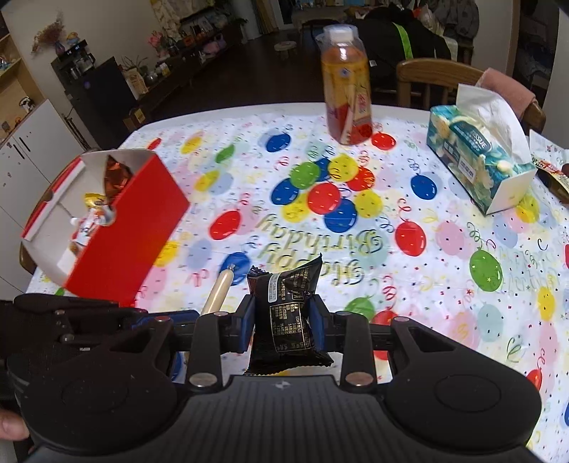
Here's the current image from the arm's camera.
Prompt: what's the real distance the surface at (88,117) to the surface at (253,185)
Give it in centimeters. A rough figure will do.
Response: My estimate is 234 centimeters.

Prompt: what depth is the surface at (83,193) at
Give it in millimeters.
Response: It's about 432 millimeters away.

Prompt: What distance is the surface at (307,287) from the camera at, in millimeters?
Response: That's 136 millimeters.

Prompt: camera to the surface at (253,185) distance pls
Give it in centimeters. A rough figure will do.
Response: 38 centimeters.

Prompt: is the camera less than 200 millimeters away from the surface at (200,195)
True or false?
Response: False.

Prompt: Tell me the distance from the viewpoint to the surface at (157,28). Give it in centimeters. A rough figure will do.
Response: Roughly 218 centimeters from the viewpoint.

